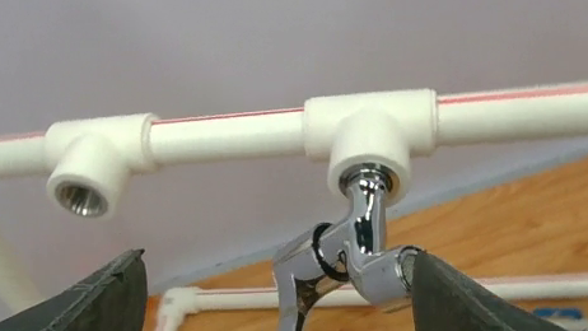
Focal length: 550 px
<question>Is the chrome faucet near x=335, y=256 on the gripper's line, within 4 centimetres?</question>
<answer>no</answer>
